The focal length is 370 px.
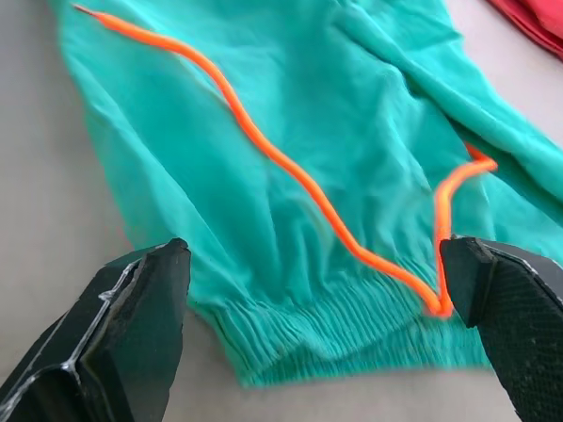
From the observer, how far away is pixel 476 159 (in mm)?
230

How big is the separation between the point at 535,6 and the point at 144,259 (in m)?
0.56

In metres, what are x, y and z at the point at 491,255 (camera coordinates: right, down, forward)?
(0.046, 0.010, 0.080)

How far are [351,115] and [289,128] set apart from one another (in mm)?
39

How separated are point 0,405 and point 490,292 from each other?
9.1 cm

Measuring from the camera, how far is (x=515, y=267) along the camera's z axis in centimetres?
7.2

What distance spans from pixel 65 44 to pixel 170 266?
139 mm

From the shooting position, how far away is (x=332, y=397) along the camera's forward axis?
0.14 meters

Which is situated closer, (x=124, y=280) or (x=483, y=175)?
(x=124, y=280)

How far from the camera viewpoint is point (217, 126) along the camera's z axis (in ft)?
0.53

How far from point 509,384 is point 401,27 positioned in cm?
29.4

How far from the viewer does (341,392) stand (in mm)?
141

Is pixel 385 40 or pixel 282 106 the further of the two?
pixel 385 40

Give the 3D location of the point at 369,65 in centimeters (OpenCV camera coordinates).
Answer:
(5.5, -9.1, 22.8)

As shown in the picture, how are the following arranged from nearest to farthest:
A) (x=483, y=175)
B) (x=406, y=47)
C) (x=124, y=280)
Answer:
(x=124, y=280) → (x=483, y=175) → (x=406, y=47)

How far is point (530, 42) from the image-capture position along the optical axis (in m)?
0.44

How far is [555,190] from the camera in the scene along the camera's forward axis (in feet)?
0.83

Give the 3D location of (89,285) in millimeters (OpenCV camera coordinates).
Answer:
(-36, 14, 70)

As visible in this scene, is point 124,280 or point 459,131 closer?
point 124,280

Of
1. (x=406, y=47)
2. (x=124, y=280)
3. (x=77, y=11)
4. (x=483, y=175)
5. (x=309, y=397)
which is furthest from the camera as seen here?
(x=406, y=47)

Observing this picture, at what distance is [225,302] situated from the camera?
0.12 meters

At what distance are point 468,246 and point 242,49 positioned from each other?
0.592 ft

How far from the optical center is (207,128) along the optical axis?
16.1 cm
